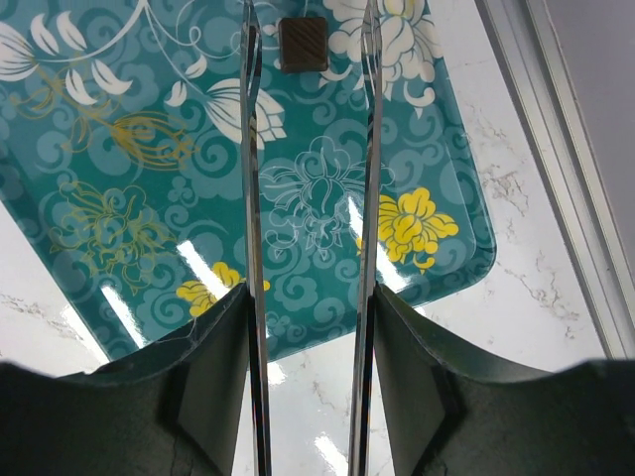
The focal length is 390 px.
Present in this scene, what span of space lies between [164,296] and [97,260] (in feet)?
0.158

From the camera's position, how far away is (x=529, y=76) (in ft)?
0.751

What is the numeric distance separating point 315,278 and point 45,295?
0.186 m

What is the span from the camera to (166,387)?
2.50 inches

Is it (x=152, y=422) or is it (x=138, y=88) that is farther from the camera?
(x=138, y=88)

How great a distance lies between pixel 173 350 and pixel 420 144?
0.195 meters

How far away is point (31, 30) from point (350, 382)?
0.297 metres

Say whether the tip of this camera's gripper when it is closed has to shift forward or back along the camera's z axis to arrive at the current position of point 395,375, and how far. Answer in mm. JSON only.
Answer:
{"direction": "back", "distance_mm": 45}

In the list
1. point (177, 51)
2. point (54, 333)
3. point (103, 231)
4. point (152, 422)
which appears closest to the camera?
point (152, 422)

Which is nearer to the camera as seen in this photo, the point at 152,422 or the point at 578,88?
the point at 152,422

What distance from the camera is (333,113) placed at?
0.746 feet

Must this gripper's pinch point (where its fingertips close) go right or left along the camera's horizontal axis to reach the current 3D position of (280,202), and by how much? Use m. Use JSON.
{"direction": "left", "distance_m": 0.020}

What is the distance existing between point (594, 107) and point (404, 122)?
4.38 inches

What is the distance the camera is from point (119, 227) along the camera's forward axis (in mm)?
245

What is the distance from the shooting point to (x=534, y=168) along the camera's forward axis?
24.5 centimetres

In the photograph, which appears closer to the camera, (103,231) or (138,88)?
(138,88)

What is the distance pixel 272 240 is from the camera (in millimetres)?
250

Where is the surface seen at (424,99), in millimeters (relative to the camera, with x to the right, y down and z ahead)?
(64, -82, 227)

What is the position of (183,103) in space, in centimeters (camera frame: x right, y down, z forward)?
(-7.7, -7.9, 22.4)

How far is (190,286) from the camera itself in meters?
0.258

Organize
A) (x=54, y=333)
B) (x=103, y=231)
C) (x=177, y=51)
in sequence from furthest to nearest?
(x=54, y=333)
(x=103, y=231)
(x=177, y=51)

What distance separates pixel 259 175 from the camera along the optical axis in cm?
23.7

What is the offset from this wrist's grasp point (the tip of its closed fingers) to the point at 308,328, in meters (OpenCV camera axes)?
(-0.003, 0.041, 0.120)

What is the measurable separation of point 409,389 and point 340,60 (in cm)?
18.8

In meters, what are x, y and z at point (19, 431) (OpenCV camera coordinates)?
(-0.029, 0.019, 0.037)

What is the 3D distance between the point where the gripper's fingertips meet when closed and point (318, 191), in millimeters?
105

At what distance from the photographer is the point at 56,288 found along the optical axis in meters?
0.262
